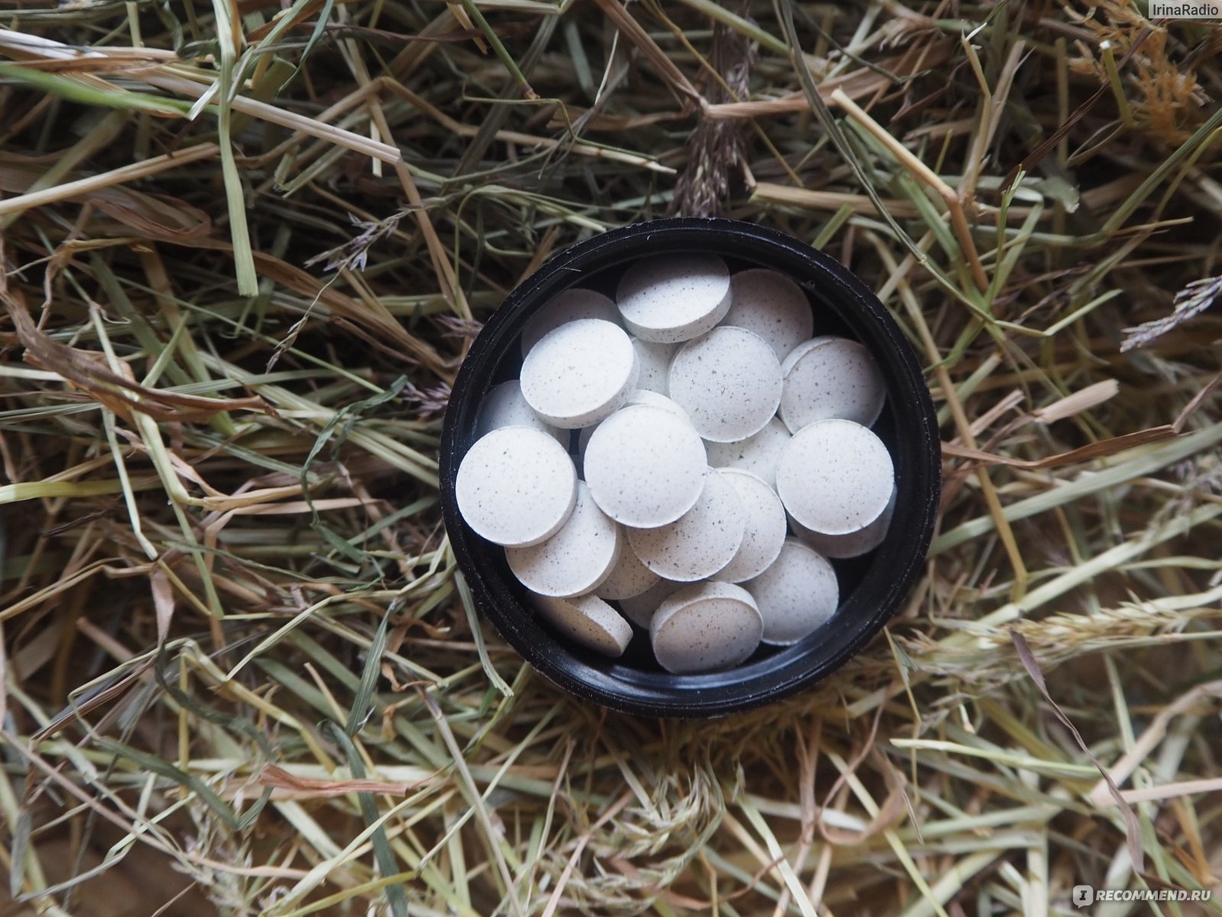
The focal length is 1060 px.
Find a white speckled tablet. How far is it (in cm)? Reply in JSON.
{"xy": [645, 466], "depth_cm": 9.5}
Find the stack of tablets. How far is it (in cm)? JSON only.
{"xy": [683, 464], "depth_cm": 9.5}
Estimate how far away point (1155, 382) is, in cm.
11.2
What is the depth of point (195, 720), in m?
0.110
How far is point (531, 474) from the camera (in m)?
0.097
